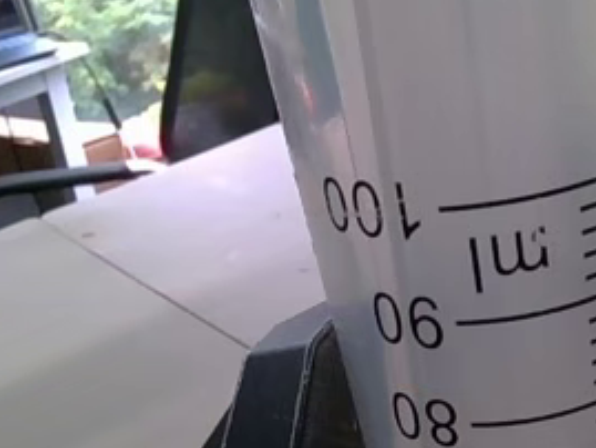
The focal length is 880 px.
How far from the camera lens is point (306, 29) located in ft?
0.245

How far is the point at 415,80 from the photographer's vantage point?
0.070m

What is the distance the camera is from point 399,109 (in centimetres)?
7.2

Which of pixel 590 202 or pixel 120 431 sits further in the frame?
pixel 120 431

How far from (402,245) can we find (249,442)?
21mm

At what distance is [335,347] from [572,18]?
0.131 ft

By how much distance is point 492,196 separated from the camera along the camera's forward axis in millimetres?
71

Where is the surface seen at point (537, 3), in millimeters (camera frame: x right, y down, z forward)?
(19, -17, 68)

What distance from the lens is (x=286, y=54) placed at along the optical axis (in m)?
0.077

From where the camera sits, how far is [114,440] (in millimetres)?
335

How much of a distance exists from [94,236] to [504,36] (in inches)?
19.13

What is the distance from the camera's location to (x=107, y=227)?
0.544m

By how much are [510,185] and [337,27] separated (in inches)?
0.75

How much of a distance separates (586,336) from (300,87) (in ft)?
0.108

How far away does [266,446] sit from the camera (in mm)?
73

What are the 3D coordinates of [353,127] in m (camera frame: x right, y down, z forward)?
(0.005, -0.008, 0.074)

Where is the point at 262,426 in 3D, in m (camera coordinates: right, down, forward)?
(-0.003, 0.017, 0.075)

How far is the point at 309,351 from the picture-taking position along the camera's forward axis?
8.5 centimetres

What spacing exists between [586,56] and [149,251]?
444mm
